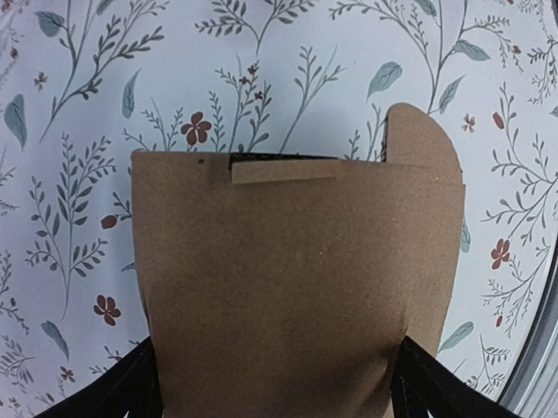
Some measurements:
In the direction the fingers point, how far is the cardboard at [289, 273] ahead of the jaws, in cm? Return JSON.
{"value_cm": 0.6}
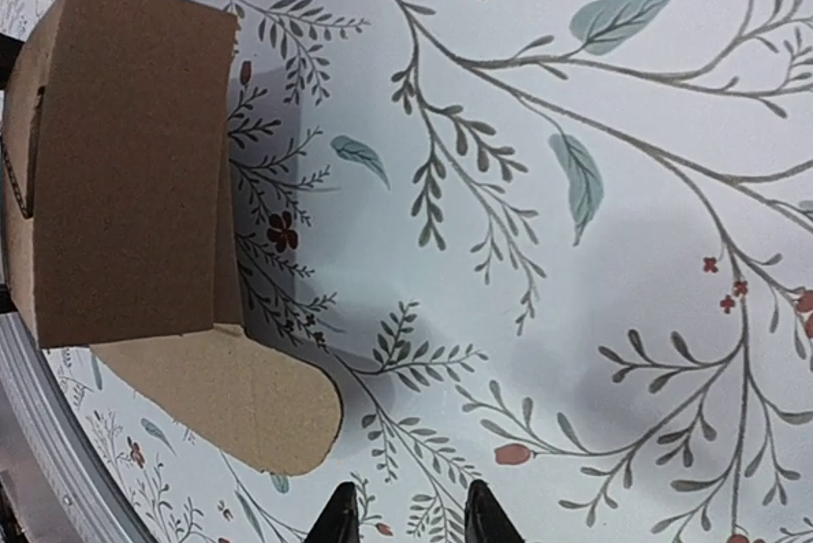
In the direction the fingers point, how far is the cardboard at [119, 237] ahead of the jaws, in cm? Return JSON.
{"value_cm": 2.8}
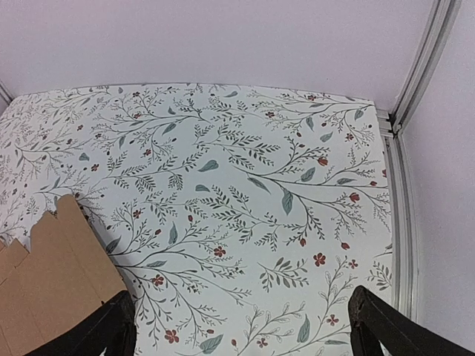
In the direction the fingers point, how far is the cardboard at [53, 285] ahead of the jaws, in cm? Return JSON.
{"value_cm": 13.8}
